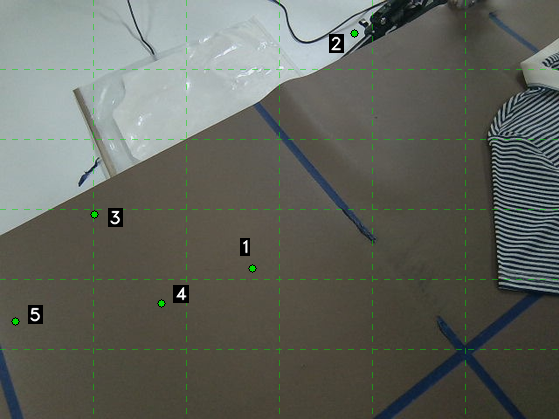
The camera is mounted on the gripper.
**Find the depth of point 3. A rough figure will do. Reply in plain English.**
Looks like 497mm.

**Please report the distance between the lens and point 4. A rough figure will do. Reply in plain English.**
It's 443mm away.

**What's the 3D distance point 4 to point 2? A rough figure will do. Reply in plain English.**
About 621mm.

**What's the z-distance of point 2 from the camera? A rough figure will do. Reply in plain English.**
781mm from the camera.

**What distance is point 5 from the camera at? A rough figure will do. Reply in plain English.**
About 439mm from the camera.

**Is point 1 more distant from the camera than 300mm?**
yes

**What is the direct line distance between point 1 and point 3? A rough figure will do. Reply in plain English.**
The distance is about 209mm.

